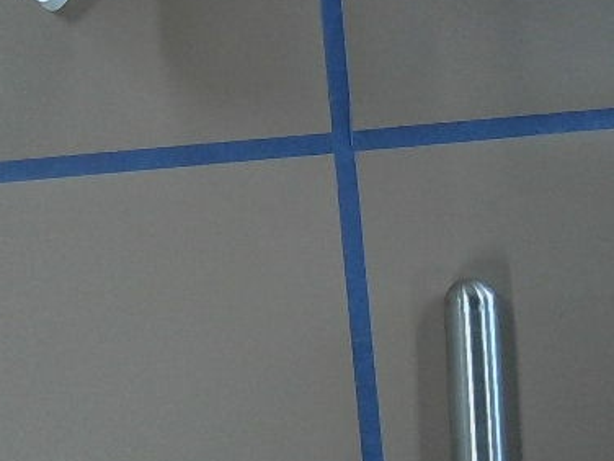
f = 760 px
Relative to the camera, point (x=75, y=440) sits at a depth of 354 mm.
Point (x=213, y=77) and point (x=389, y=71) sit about 83 mm from each other.
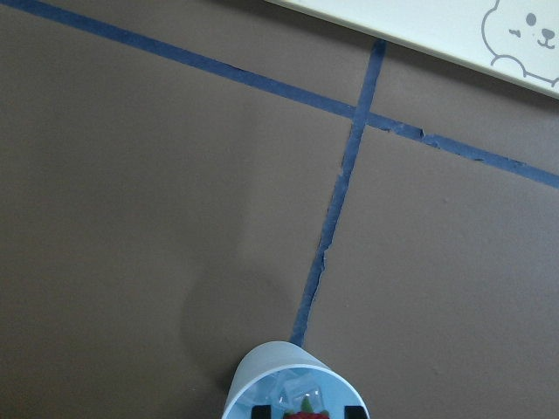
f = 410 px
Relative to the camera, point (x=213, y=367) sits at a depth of 275 mm.
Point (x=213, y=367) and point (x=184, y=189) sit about 122 mm from each other.
